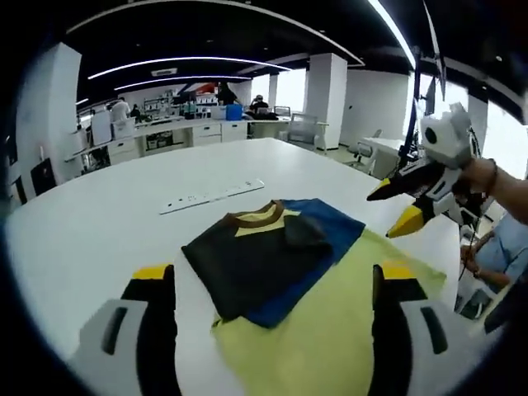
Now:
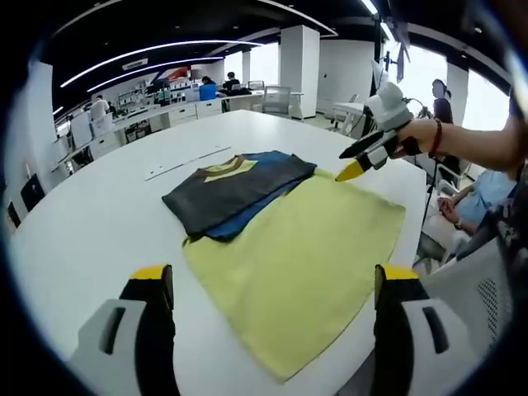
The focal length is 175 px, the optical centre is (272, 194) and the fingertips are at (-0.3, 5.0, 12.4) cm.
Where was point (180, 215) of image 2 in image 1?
[206, 282]
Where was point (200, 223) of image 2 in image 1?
[234, 300]
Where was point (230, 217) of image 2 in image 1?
[271, 296]
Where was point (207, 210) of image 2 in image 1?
[241, 282]
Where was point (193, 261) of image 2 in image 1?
[228, 350]
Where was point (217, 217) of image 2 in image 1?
[254, 295]
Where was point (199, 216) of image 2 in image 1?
[231, 289]
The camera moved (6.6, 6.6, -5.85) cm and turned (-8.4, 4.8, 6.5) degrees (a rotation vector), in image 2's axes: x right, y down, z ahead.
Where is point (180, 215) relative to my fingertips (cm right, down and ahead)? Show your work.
Same point in image 1: (206, 282)
Lens distortion: too large to triangulate
Depth ≈ 27.8 cm
Right of the camera ≈ -16.3 cm
Down from the camera ≈ 3.8 cm
From the fingertips = (right, down, depth) − fingertips = (-16.3, 3.8, 27.8) − (-0.3, 5.0, 12.4) = (-16.0, -1.2, 15.4) cm
Between the fingers? no
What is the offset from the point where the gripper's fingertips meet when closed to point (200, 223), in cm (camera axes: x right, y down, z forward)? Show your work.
Same point in image 1: (234, 300)
Lens distortion: too large to triangulate
Depth ≈ 26.5 cm
Right of the camera ≈ -11.6 cm
Down from the camera ≈ 4.7 cm
From the fingertips = (right, down, depth) − fingertips = (-11.6, 4.7, 26.5) − (-0.3, 5.0, 12.4) = (-11.3, -0.3, 14.1) cm
Between the fingers? no
